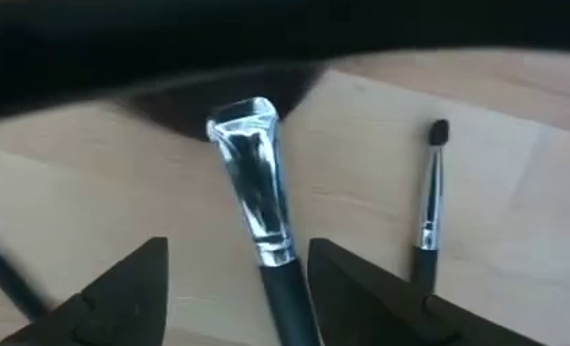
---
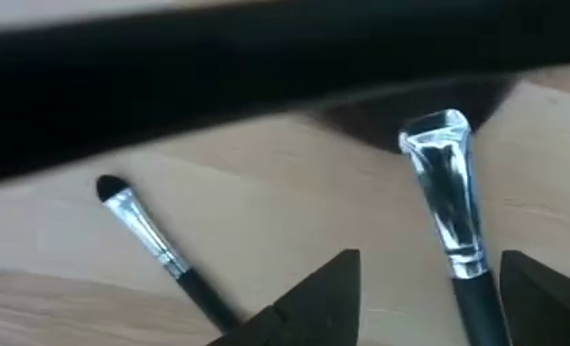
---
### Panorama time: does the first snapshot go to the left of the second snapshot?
no

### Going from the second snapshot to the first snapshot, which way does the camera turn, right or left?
right

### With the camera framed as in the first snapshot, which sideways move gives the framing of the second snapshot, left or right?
left

